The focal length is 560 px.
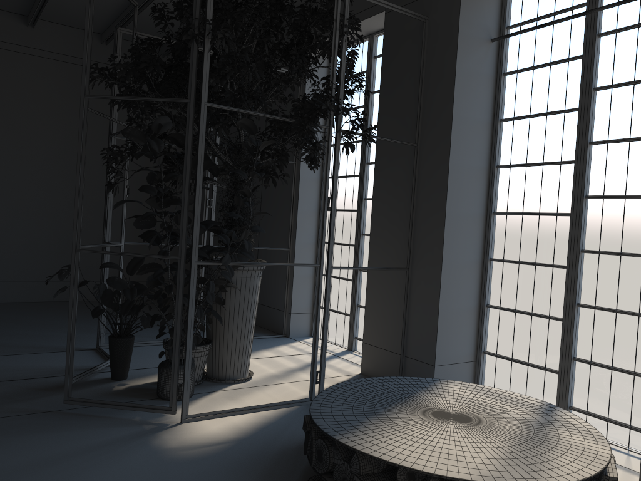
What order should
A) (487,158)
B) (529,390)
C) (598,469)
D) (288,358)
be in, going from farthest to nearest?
(288,358) > (487,158) > (529,390) > (598,469)

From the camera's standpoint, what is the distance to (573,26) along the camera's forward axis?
4.48 metres

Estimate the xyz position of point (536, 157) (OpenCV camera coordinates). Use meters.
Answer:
(1.83, -0.70, 4.71)

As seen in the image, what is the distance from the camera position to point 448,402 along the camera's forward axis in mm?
3583

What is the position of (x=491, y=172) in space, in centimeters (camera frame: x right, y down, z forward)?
(155, -62, 504)

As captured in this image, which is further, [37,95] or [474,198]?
[37,95]

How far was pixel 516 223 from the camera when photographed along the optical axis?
484cm

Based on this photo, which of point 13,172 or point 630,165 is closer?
point 630,165

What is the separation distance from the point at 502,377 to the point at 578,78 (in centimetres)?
258

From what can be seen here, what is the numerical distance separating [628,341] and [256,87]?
3944mm

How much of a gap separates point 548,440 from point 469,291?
2093 mm

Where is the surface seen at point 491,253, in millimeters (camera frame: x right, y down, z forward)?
(1552, 122, 5051)

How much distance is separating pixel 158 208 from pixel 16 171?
4.93 metres

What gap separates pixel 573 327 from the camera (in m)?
4.33

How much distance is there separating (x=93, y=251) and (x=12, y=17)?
6.23 metres

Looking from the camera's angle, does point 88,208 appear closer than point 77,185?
No

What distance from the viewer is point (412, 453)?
2.71 meters

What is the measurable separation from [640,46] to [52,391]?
5.19 meters

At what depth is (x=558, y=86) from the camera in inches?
180

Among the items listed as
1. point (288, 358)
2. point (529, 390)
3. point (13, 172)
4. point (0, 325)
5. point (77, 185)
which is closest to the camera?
point (77, 185)

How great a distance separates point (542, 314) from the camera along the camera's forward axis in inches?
181

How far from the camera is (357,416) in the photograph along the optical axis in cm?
320

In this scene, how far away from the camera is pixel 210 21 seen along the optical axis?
3878mm
